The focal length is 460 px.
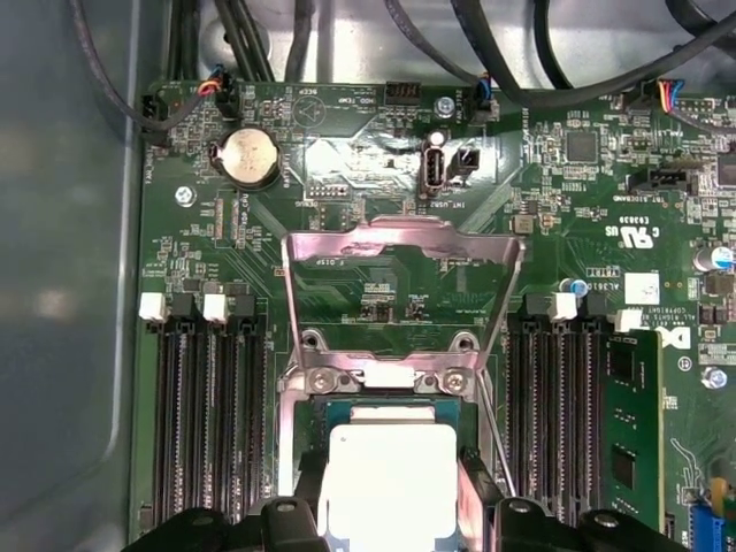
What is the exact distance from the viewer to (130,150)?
16.0 centimetres

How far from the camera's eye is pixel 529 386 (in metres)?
0.16

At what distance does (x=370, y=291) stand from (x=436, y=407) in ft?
0.15

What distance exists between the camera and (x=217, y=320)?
148 millimetres

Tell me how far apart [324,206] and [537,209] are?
0.08 metres

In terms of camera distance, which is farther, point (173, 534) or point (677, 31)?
point (677, 31)

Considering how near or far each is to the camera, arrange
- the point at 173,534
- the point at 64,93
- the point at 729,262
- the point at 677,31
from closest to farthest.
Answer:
the point at 173,534 < the point at 64,93 < the point at 729,262 < the point at 677,31

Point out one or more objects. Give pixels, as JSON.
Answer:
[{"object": "raised metal load plate", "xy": [397, 247]}]

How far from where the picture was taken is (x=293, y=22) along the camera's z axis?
187 mm

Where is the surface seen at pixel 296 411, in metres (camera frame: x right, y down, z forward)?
(-0.024, 0.046, 0.161)

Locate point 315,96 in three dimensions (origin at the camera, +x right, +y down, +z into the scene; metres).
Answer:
(-0.019, -0.069, 0.169)

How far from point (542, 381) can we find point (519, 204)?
0.07 m

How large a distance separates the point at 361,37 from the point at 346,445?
158 mm

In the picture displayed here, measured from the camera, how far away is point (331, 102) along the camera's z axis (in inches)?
6.66

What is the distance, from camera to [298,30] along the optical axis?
185mm

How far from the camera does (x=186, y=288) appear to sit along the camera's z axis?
16.4cm

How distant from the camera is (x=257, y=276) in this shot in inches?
6.50

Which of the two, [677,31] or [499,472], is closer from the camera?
[499,472]
